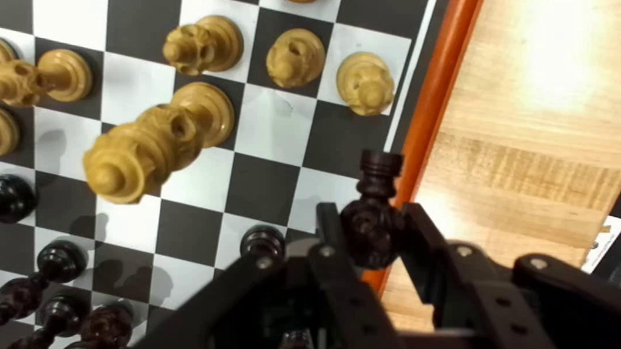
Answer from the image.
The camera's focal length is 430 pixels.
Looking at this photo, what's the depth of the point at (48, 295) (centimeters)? Around 28.2 cm.
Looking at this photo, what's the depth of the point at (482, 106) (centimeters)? I'd estimate 24.8 cm.
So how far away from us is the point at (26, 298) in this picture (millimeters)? Its depth is about 228 mm.
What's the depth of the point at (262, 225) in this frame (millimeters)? It's 259 mm away.
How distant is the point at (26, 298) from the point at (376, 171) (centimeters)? roughly 20.6 cm
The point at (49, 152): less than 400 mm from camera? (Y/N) Y
